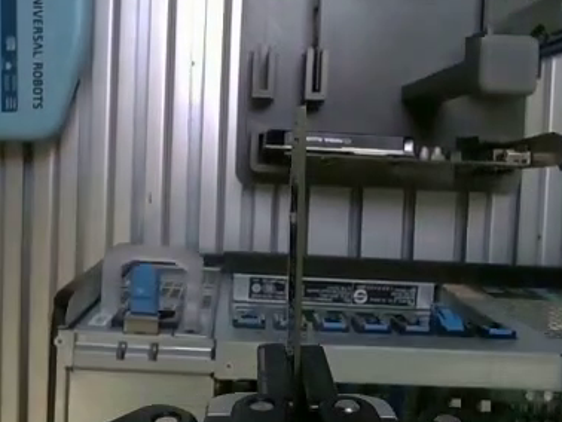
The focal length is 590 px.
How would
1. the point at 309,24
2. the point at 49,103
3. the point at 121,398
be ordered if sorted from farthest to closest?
1. the point at 309,24
2. the point at 49,103
3. the point at 121,398

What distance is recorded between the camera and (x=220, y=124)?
0.422 meters

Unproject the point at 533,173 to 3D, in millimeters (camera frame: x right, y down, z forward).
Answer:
(186, -29, 443)

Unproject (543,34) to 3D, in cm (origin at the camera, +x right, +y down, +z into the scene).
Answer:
(15.2, -10.2, 34.2)

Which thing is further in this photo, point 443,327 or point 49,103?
point 49,103

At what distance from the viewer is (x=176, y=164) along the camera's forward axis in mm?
421

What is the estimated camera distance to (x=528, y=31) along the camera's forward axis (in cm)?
35.7

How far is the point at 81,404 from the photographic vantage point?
259mm

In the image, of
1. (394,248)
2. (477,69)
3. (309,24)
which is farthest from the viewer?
(394,248)

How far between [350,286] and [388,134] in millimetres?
112

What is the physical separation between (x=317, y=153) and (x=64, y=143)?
190 millimetres

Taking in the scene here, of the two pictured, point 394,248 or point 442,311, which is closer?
point 442,311

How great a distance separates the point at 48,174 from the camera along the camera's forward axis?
413 mm

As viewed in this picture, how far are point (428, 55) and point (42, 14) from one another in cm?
26.7

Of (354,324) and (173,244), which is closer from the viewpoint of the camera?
(354,324)

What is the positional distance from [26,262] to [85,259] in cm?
4.3

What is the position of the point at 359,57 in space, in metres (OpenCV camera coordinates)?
(0.055, -0.110, 0.417)

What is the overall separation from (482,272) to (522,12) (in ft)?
0.586

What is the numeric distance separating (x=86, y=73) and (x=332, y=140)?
0.624ft

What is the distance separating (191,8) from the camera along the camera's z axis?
41.4 cm

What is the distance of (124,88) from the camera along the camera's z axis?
41.4 centimetres

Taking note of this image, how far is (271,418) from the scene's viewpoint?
107 millimetres

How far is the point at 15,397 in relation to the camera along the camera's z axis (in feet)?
1.383
